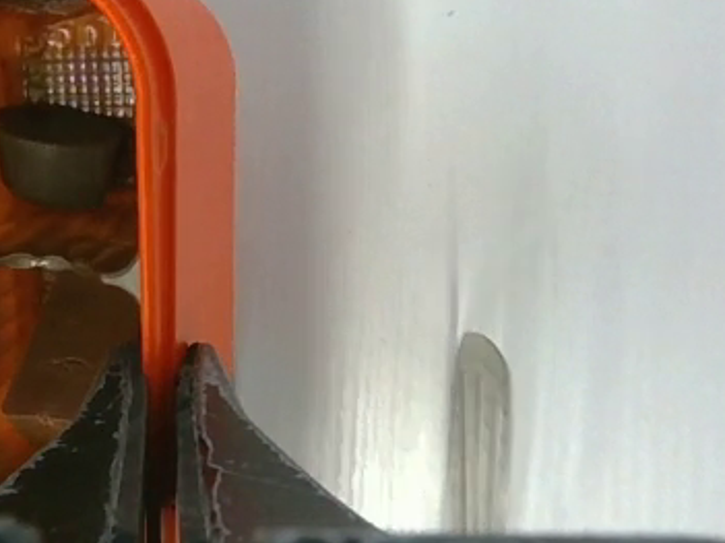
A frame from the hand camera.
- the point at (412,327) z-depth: 243 millimeters.
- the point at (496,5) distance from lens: 240 millimeters.
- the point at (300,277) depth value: 238 millimeters.
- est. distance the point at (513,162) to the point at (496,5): 41 millimeters.
